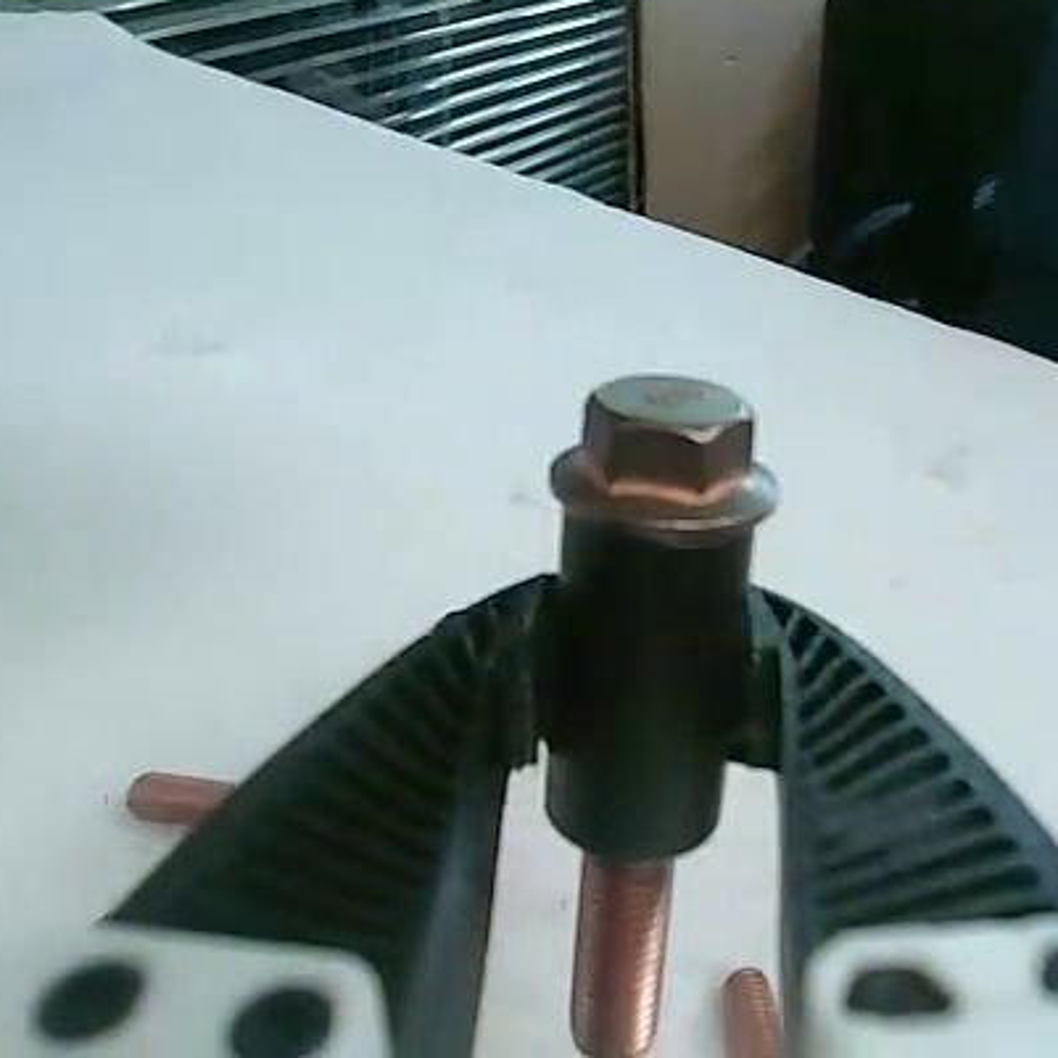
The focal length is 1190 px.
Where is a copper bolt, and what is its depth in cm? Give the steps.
Position in the image: (618, 919)
Opposite edges: (577, 955), (663, 961)
Size in the image = sqrt((663 - 577)^2 + (961 - 955)^2) = 86 px
True size: about 1.0 cm
Distance = focal length * true size / size in the image = 1190 * 1.0 / 86 = 13.8 cm
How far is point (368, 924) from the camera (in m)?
0.082
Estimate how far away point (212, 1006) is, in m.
0.071
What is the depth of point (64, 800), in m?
0.265
